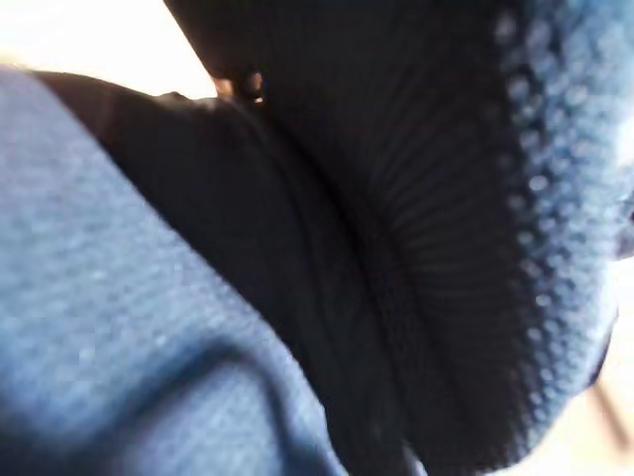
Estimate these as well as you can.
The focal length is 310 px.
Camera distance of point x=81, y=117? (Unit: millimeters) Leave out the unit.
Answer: 75
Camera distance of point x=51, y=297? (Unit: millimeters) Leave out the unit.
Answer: 54
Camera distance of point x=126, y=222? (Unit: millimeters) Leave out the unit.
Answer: 68
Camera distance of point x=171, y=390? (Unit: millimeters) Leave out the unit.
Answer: 61
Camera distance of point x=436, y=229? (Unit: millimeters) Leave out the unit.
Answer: 63
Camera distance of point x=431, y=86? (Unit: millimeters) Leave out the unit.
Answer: 51
